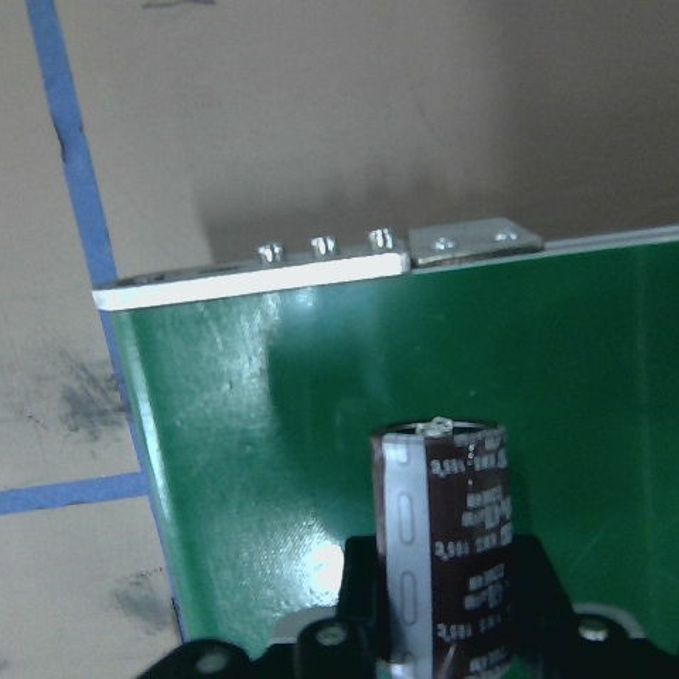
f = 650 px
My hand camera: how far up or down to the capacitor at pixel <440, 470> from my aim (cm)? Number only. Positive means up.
+3.5
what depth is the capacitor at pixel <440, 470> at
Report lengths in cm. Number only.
13.0
